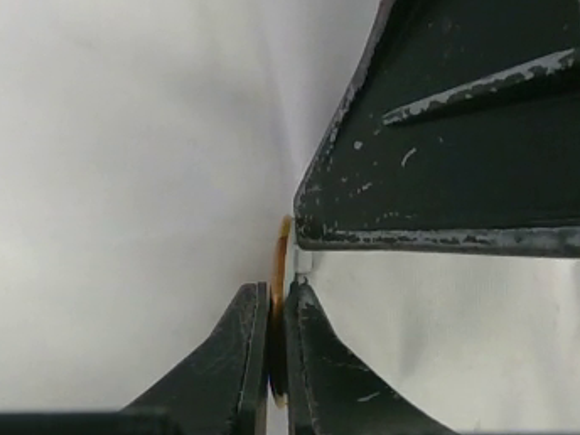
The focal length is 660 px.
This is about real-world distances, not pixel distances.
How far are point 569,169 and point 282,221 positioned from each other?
101mm

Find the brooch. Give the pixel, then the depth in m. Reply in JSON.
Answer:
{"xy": [280, 263], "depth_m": 0.171}

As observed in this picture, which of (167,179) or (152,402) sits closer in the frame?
(152,402)

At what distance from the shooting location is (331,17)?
0.19 metres

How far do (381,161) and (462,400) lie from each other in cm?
9.3

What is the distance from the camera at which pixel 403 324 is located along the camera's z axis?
7.10 inches

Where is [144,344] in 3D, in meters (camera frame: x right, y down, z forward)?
(-0.037, 0.032, 0.167)

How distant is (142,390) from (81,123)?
0.07 m

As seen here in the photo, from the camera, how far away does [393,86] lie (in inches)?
4.71

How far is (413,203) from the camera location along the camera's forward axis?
0.11 metres

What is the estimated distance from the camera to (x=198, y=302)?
171mm

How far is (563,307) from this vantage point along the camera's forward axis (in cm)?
18.9

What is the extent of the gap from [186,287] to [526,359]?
9.8 centimetres

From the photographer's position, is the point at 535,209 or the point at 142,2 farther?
the point at 142,2

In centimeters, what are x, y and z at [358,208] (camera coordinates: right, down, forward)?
(1.3, -0.2, 12.8)

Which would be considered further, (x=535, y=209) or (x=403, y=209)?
(x=403, y=209)

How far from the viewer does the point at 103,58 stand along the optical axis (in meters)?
0.18

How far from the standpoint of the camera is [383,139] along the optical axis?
0.401 ft
